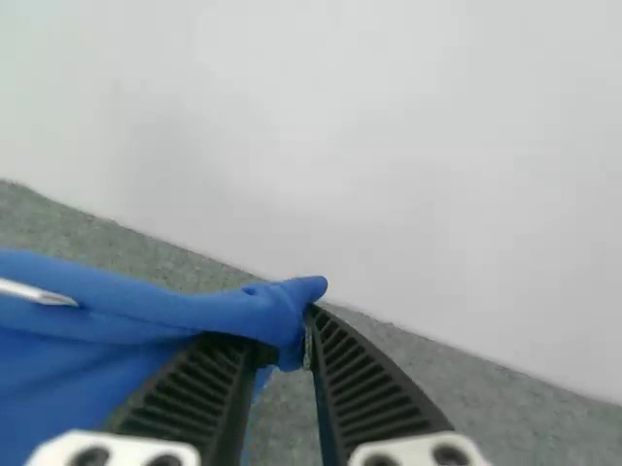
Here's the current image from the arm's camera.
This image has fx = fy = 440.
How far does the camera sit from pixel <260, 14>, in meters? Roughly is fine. 0.35 m
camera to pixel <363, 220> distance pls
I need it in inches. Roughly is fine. 19 in
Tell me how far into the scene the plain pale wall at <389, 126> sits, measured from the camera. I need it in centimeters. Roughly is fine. 40 cm
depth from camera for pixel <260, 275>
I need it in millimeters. 531 mm
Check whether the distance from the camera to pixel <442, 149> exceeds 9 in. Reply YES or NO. YES
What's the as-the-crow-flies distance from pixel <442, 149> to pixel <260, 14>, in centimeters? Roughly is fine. 20 cm
